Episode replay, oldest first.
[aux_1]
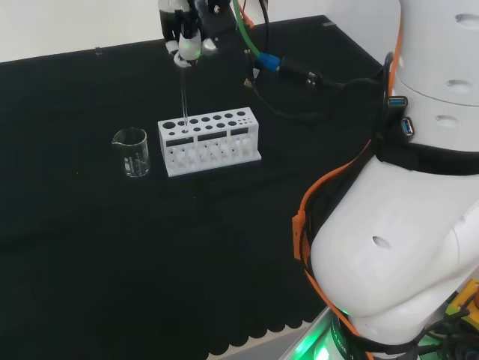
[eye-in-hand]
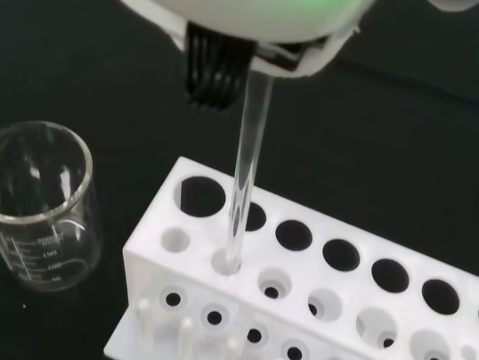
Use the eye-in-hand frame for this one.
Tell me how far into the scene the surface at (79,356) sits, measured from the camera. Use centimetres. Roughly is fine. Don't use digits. thirty-four centimetres
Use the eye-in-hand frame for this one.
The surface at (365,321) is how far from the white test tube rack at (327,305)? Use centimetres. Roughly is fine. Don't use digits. two centimetres
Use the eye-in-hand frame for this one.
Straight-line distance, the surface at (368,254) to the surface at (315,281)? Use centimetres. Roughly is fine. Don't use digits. four centimetres
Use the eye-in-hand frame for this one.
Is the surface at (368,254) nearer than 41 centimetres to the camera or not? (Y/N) Y
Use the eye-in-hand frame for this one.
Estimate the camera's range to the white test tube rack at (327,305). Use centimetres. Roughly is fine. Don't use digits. thirty centimetres
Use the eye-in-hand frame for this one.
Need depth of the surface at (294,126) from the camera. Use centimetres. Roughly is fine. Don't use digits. forty-seven centimetres
